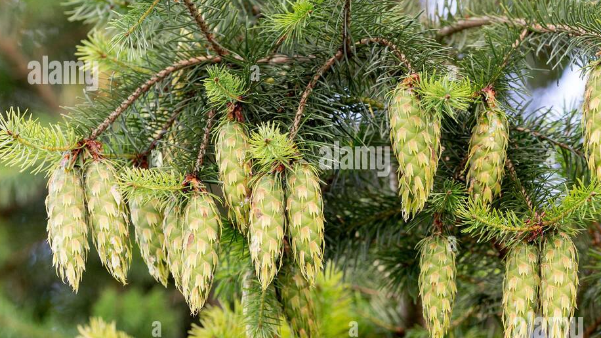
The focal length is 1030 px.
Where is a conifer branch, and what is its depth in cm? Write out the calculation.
Location: (147, 86)
Opposite edges: (87, 136), (210, 54)
Span in pixels = √((210 - 87)² + (136 - 54)²) = 148 px
Real span ≈ 8.2 cm
Depth = focal length · real span / span in pixels = 1030 · 8.2 / 148 = 57.1 cm
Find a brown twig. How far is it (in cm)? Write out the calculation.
Location: (512, 22)
Opposite edges: (439, 29), (598, 35)
Span in pixels = √((598 - 439)² + (35 - 29)²) = 159 px
Real span ≈ 9.3 cm
Depth = focal length · real span / span in pixels = 1030 · 9.3 / 159 = 60.2 cm
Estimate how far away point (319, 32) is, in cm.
56.0
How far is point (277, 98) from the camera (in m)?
0.568
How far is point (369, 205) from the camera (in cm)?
63.4
